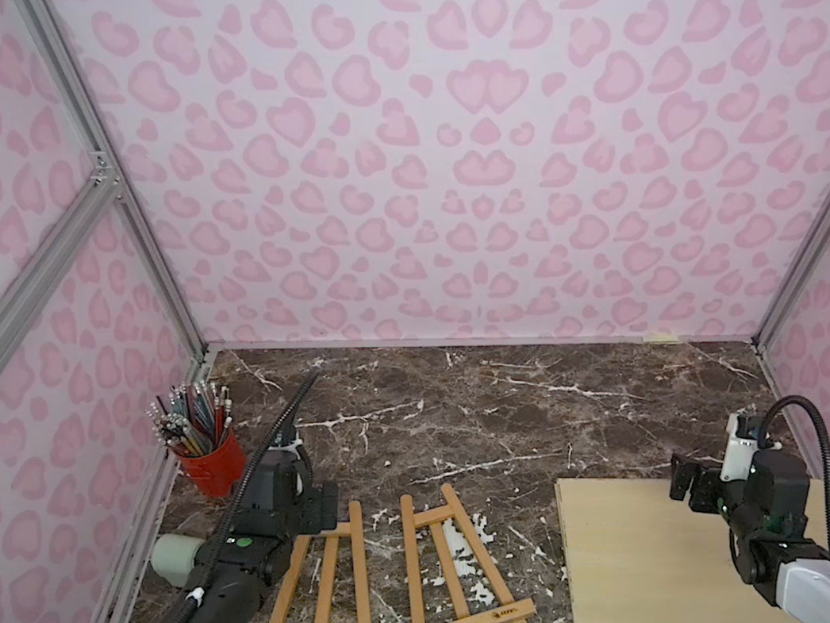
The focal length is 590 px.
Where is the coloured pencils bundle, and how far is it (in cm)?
(194, 418), 97.1 cm
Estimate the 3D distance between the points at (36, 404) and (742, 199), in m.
1.153
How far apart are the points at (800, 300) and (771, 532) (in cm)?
65.5
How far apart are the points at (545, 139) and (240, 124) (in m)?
0.481
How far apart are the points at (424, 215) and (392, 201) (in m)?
0.061
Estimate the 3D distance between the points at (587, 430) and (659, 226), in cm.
39.1
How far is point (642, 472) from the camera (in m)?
1.036
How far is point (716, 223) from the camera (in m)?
1.068
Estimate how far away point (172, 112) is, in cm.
90.7
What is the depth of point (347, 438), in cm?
109.0
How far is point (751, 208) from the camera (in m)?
1.041
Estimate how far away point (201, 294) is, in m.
1.179
